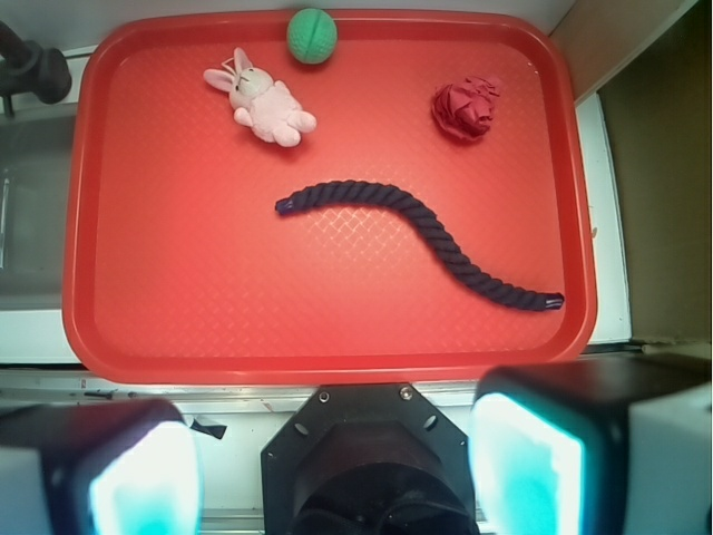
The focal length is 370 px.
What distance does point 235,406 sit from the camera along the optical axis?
10.95 inches

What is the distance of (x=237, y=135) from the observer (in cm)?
29.3

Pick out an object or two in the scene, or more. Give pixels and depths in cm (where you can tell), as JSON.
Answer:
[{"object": "crumpled red cloth toy", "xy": [467, 108], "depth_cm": 26.0}, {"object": "red tray", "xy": [167, 289], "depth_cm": 28.2}, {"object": "green ball", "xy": [312, 35], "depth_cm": 27.2}, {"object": "pink plush bunny", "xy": [265, 104], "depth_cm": 26.4}, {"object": "blue rope", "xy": [435, 234]}]

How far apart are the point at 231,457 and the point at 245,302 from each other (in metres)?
0.119

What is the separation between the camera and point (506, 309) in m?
0.284

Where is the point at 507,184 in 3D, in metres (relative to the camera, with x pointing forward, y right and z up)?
(0.294, 0.137, 0.072)

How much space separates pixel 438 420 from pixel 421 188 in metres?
0.177

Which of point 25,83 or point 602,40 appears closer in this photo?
point 602,40

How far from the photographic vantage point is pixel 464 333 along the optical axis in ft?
0.926

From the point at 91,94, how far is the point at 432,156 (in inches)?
11.29

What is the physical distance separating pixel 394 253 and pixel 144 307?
7.85 inches

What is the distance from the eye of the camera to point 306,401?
269 mm

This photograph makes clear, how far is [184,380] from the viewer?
267 mm

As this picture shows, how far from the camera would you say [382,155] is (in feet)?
0.965

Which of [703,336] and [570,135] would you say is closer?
[703,336]

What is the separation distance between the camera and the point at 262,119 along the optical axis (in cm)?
26.5

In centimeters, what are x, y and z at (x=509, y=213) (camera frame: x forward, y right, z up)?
(29.2, 13.8, 4.8)
